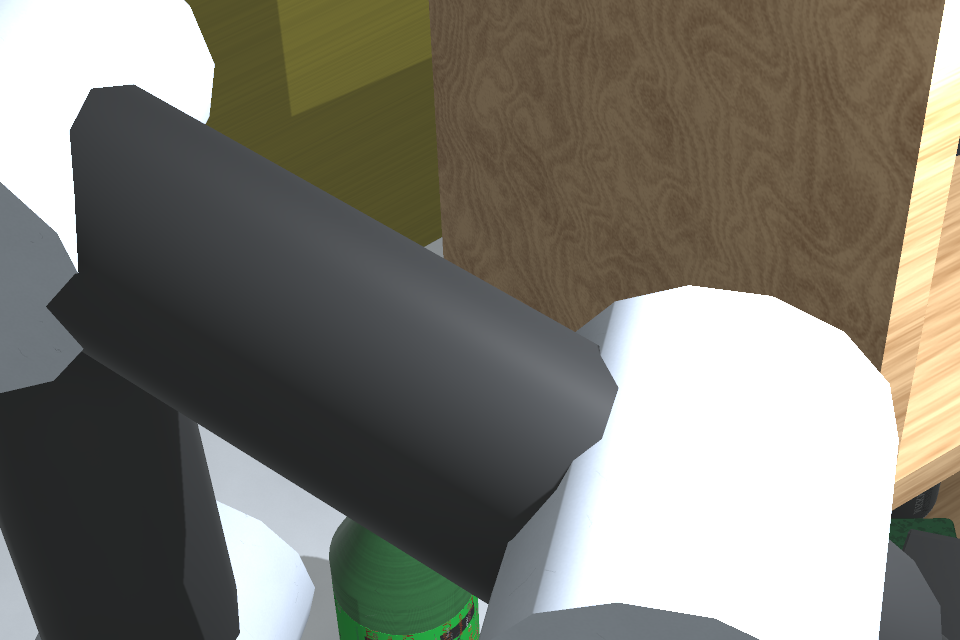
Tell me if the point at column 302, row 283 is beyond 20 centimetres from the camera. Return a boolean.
True
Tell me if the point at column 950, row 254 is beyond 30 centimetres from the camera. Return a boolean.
True
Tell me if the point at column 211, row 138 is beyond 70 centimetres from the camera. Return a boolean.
False
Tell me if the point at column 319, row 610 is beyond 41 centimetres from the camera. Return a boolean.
True
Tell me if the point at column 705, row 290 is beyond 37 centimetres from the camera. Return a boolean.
True
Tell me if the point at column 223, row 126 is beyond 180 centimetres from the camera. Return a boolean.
False
